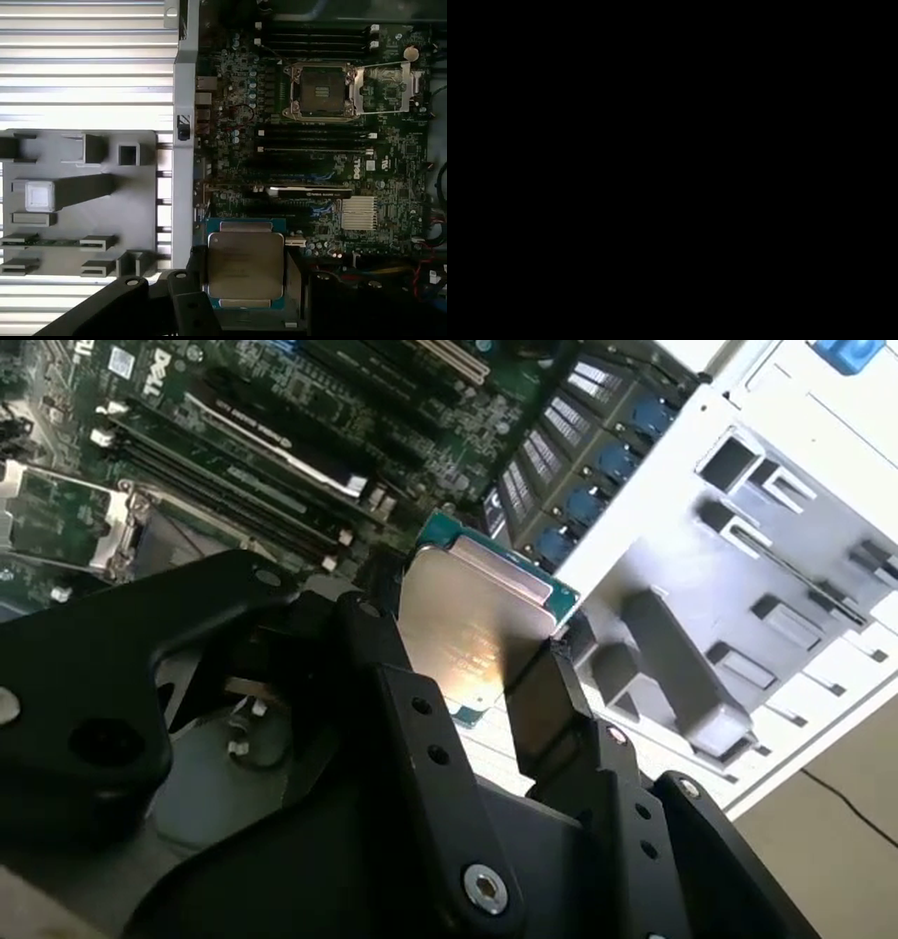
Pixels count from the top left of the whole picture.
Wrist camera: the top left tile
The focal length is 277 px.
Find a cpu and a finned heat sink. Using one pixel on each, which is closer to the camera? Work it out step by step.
Cpu: at (244, 264), depth ≈ 15.6 cm
Finned heat sink: at (360, 212), depth ≈ 36.2 cm
Compare the depths: 15.6 < 36.2
Answer: cpu
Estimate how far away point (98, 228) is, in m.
0.388
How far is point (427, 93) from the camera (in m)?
0.363
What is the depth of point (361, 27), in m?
0.356
